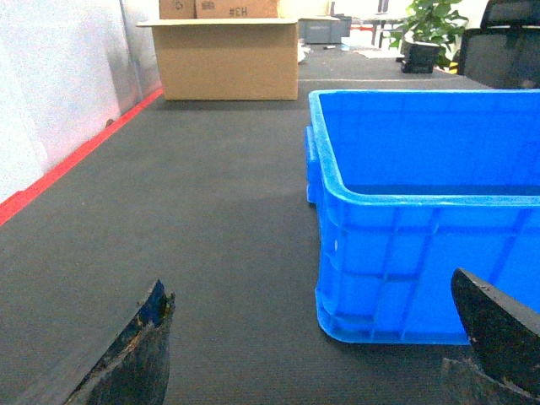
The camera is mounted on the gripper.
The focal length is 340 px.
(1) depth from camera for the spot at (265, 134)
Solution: 88.8 cm
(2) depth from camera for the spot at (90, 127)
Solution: 92.8 cm
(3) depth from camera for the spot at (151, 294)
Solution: 9.1 cm
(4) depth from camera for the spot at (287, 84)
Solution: 115.8 cm
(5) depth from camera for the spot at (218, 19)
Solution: 107.0 cm
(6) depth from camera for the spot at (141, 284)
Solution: 40.5 cm
